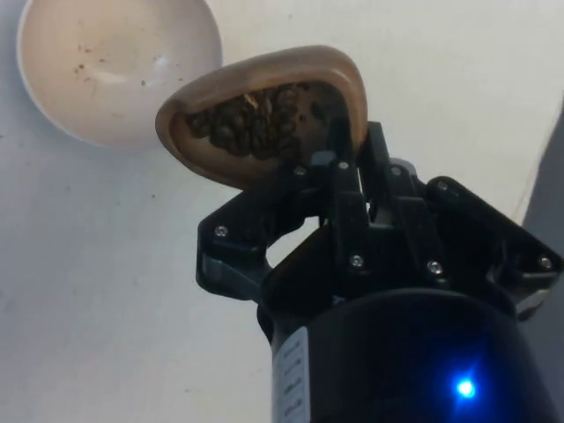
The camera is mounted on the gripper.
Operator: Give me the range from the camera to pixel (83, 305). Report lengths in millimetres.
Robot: 474
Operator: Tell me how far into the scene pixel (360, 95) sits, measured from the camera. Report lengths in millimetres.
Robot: 203
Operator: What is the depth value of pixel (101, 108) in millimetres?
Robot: 371
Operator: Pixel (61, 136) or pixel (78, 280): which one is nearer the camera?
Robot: pixel (61, 136)
